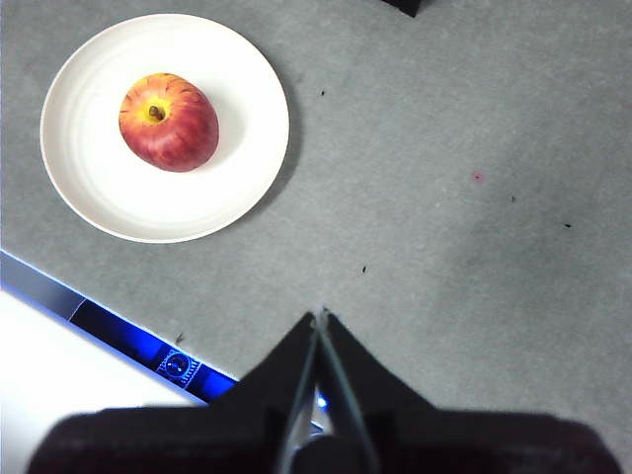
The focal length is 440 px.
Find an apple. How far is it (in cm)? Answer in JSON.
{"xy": [170, 121], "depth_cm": 32.3}
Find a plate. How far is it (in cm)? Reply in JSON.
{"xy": [236, 168], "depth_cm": 38.5}
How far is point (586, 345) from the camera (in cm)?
38.0
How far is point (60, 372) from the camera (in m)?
0.349
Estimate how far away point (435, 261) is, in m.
0.385
